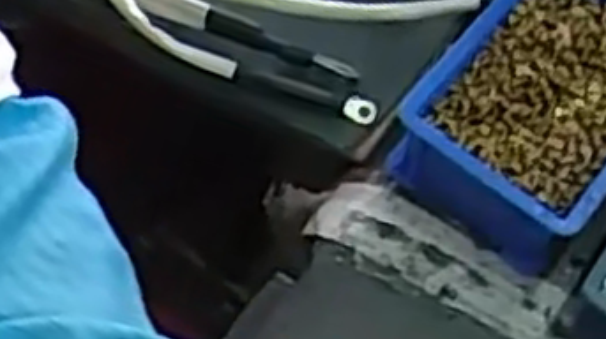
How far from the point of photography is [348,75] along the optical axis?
609mm

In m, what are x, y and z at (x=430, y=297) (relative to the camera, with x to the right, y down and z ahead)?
(0.059, 0.060, 0.558)

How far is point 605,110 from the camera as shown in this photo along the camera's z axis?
55.3 cm

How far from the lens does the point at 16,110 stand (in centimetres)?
32.8

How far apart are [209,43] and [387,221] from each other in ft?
0.434

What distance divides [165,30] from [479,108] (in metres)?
0.168

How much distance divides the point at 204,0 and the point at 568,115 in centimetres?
19.3

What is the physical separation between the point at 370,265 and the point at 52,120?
0.846ft

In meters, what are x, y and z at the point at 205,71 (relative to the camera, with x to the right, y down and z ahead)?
(-0.049, -0.050, 0.611)

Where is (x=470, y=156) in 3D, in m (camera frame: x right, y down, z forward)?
(0.075, -0.006, 0.536)

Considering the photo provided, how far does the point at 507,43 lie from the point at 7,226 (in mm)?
328

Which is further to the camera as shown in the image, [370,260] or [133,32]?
[133,32]

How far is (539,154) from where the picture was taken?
54.8cm

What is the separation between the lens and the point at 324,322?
551 millimetres

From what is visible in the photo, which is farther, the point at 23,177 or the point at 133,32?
the point at 133,32

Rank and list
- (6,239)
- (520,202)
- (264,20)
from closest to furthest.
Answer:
(6,239)
(520,202)
(264,20)

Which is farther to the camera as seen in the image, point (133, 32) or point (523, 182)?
point (133, 32)

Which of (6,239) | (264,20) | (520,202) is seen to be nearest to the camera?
(6,239)

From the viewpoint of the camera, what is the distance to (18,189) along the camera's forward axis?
12.26 inches

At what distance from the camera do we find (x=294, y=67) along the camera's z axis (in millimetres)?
615

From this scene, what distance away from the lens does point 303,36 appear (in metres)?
0.616

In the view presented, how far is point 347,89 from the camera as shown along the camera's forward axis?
607mm

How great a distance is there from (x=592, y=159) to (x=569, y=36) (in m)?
0.072
